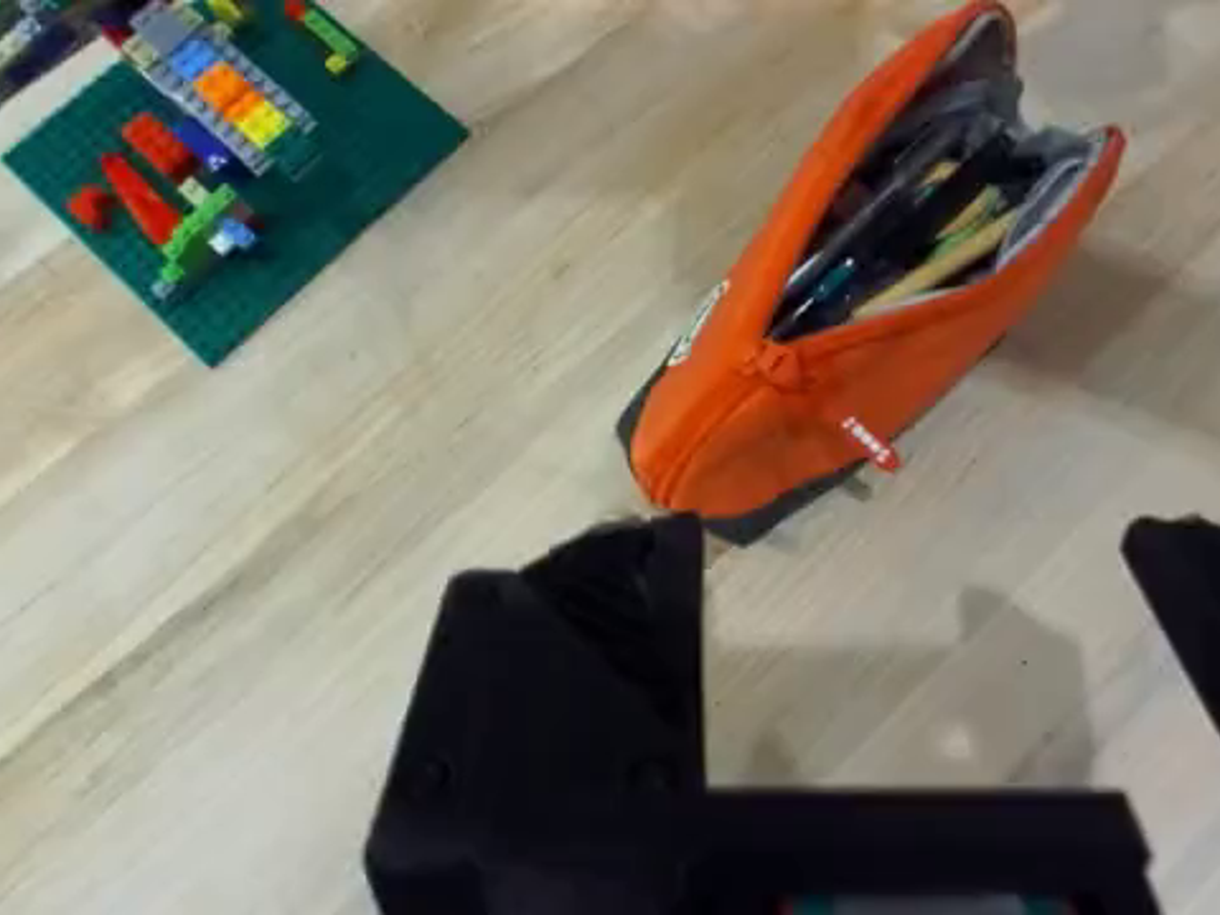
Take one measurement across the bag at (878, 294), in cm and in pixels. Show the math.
Real size ≈ 9.0 cm
Endpoints: (772, 212), (969, 364)
Size in pixels = √((969 − 772)² + (364 − 212)²) = 249 px
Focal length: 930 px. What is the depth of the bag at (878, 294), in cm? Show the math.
Distance from the camera = focal length × real size / size in pixels = 930 × 9.0 / 249 = 33.6 cm
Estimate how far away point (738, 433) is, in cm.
32.1
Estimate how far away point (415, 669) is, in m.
0.374
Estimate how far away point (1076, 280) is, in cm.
41.1
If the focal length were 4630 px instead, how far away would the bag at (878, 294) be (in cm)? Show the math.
Distance from the camera = focal length × real size / size in pixels = 4630 × 9.0 / 249 = 167.3 cm
